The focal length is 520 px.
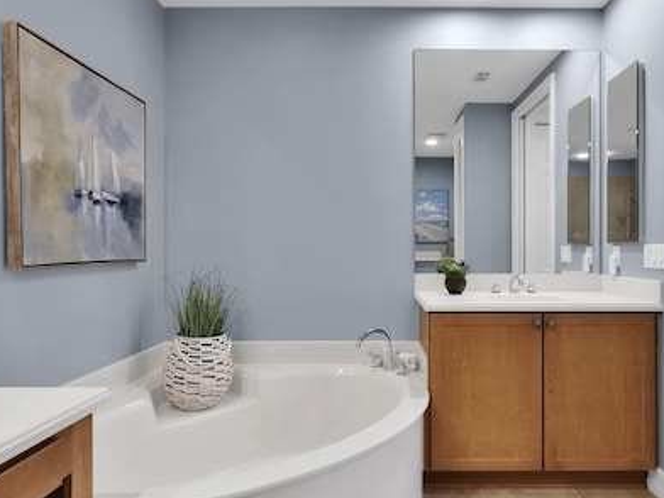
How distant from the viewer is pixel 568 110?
2717 millimetres

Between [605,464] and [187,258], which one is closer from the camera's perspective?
[605,464]

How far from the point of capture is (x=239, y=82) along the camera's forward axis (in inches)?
112

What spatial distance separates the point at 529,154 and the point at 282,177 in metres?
1.36

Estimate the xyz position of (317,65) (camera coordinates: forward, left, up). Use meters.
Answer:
(2.79, 0.07, 0.99)

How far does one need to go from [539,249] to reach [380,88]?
1.24m

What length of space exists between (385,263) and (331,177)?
55 cm

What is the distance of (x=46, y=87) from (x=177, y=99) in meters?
1.04

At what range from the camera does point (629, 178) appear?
2356mm

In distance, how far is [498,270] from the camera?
2.78 m

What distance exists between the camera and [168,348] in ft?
9.33

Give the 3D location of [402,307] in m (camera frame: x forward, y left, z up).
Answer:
(2.79, -0.39, -0.32)

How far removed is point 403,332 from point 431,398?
0.54 metres

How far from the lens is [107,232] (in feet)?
7.46

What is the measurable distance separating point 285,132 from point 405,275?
1.00 meters

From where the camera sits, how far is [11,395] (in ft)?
4.13

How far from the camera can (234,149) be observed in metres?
2.84

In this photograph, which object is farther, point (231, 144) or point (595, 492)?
point (231, 144)

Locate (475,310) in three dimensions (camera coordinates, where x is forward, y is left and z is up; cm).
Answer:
(228, -65, -28)

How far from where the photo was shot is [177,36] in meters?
2.87

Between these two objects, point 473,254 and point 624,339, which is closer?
point 624,339
